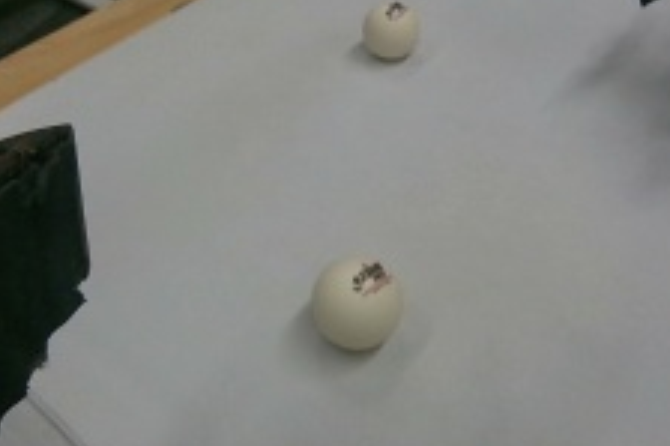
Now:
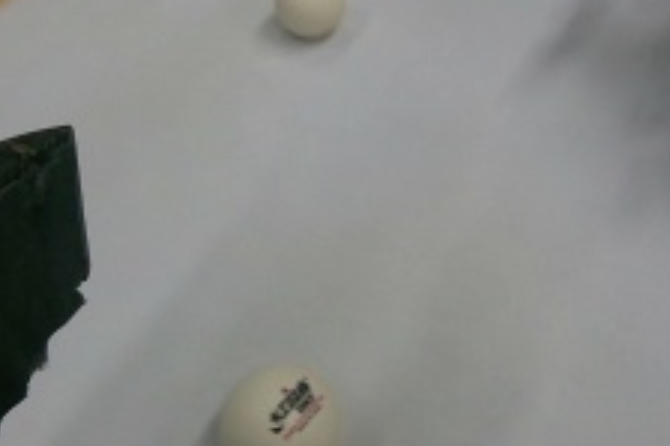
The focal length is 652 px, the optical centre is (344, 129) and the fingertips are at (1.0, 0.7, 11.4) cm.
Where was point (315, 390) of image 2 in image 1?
[386, 270]
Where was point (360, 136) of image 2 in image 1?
[427, 130]
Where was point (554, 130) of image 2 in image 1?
[587, 132]
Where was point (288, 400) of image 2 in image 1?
[366, 271]
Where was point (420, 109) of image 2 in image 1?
[477, 113]
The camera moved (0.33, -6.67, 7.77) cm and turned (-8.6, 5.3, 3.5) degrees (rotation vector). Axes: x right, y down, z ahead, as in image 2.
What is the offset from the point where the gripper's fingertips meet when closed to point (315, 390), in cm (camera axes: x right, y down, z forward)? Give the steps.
Match in image 1: (386, 270)
Lens distortion: small
With the camera's turn undone = (386, 270) rotated by (8.6, -5.3, -3.5) degrees = (331, 169)
Shift in y = 169 - 390 = -221 px
Pixels from centre = 169 - 129 = 40 px
Depth = (focal length * move down - pixels from centre * move ahead) / shift = (652 * (-6.67) - 40 * 7.77) / (-221) = (-4348.84 - 310.8) / (-221) = -4659.64 / (-221) = 21.1 cm
Right of the camera = (x - centre x) * depth / focal length = (315 - 344) * 21.1 / 652 = -0.9 cm
Down from the camera = (y - centre y) * depth / focal length = (390 - 129) * 21.1 / 652 = 8.4 cm
From the fingertips = (right, down, depth) - fingertips = (-0.9, 8.4, 21.1) - (1.0, 0.7, 11.4) = (-1.9, 7.7, 9.7) cm
Between the fingers? no
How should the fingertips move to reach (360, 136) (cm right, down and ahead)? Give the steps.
Match in image 1: (427, 130)
Lens distortion: small
With the camera's turn undone = (427, 130) rotated by (8.6, -5.3, -3.5) degrees = (364, 28)
Shift in y = 28 - 136 = -108 px
Pixels from centre = 28 - 129 = -101 px
Depth = (focal length * move down - pixels from centre * move ahead) / shift = (652 * (-6.67) - (-101) * 7.77) / (-108) = (-4348.84 - (-784.77)) / (-108) = -3564.07 / (-108) = 33.0 cm
Right of the camera = (x - centre x) * depth / focal length = (360 - 344) * 33.0 / 652 = 0.8 cm
Down from the camera = (y - centre y) * depth / focal length = (136 - 129) * 33.0 / 652 = 0.4 cm
From the fingertips = (right, down, depth) - fingertips = (0.8, 0.4, 33.0) - (1.0, 0.7, 11.4) = (-0.2, -0.3, 21.6) cm
Between the fingers? no
